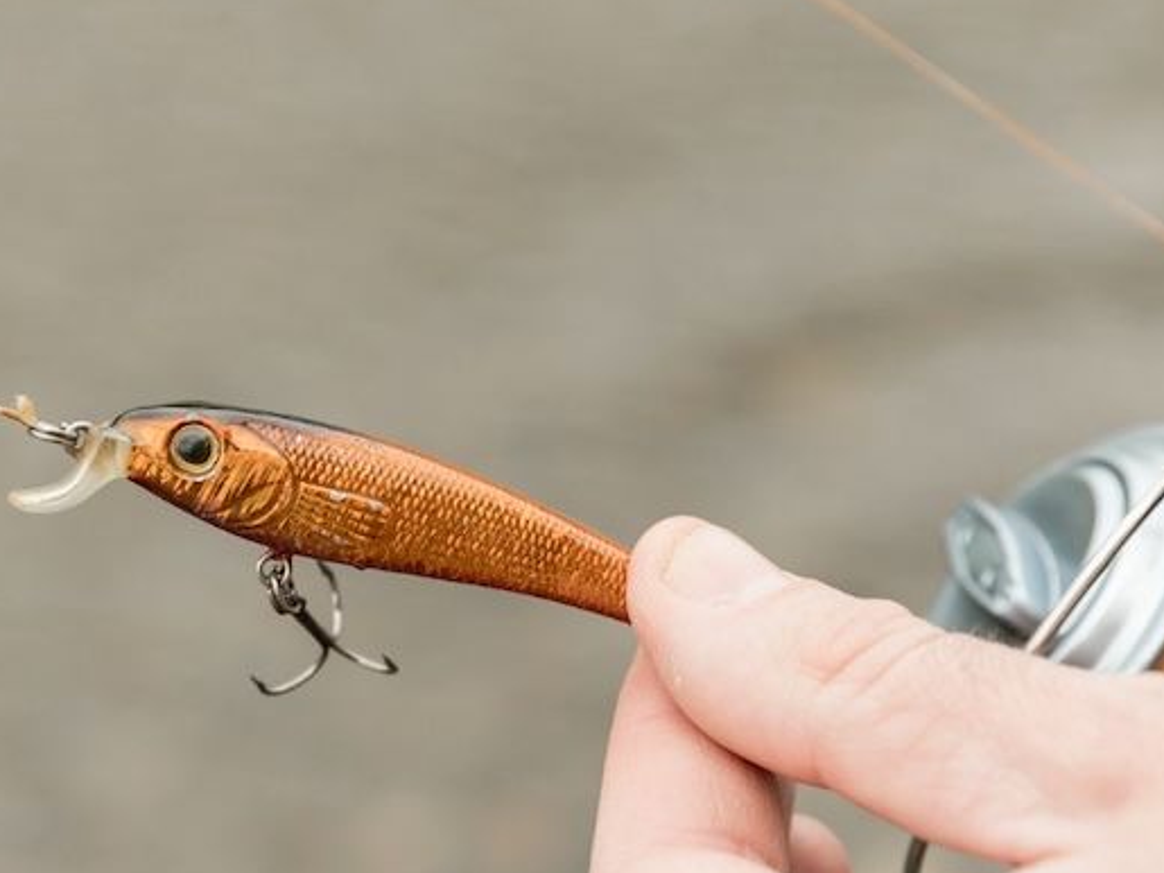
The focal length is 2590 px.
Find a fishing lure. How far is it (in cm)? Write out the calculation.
Pixel: (328, 512)
Endpoints: (14, 415), (620, 584)
Size in the image = sqrt((620 - 14)^2 + (584 - 415)^2) = 629 px
Actual size: about 7.3 cm
Distance from the camera = focal length * actual size / size in the image = 2590 * 7.3 / 629 = 30.1 cm
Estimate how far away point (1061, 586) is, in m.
0.333
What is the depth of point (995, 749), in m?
0.259
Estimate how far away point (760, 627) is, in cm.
28.3
